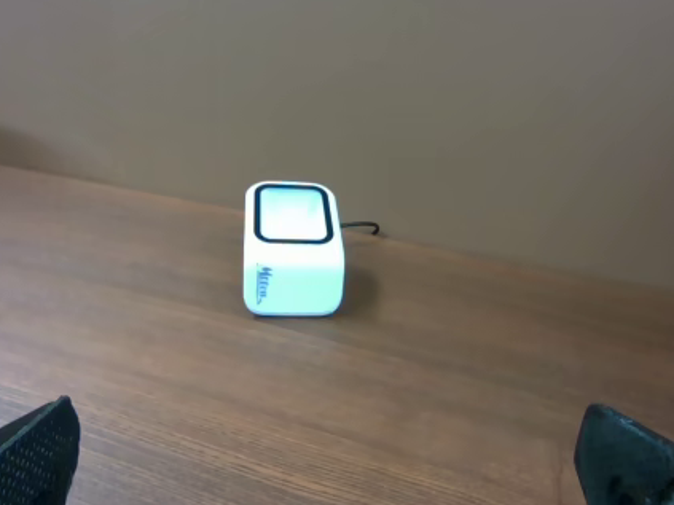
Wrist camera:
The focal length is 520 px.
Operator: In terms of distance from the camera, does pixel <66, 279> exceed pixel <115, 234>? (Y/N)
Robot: N
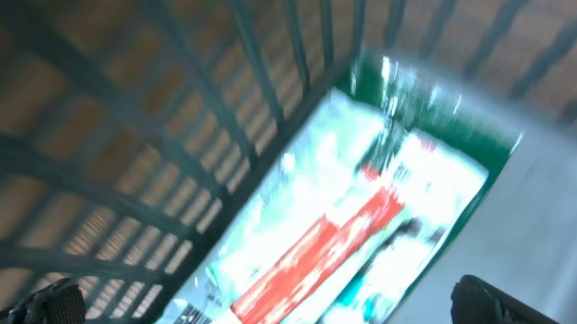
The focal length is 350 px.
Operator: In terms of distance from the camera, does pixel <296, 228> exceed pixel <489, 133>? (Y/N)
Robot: N
